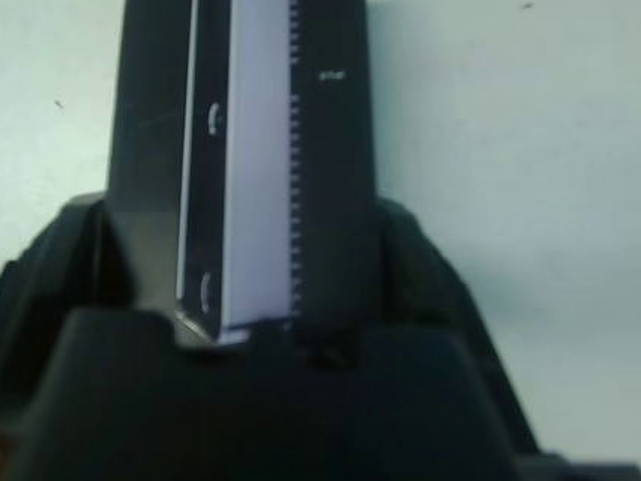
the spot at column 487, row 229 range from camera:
15.1 cm.
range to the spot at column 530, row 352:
15.2 cm.
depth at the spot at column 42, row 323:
6.6 cm.
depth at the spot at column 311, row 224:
9.2 cm.
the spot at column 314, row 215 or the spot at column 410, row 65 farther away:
The spot at column 410, row 65.
